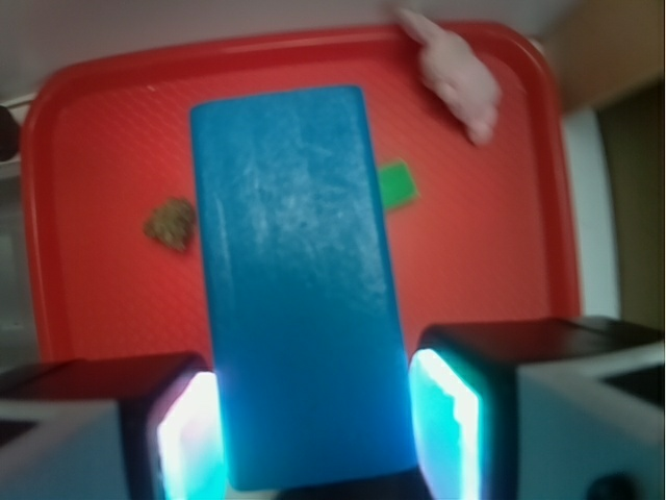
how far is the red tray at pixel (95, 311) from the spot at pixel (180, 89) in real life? 7.4in
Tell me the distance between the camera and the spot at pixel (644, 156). 9.2in
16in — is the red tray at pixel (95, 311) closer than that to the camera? yep
